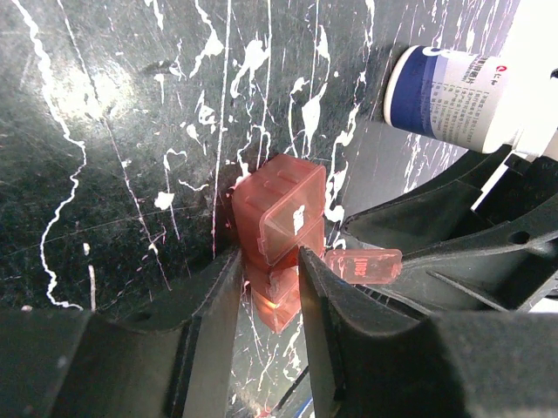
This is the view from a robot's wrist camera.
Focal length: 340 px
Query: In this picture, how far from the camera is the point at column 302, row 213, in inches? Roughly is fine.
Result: It's 5 inches away.
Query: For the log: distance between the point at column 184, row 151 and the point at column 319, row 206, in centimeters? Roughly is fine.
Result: Best guess: 6 centimeters.
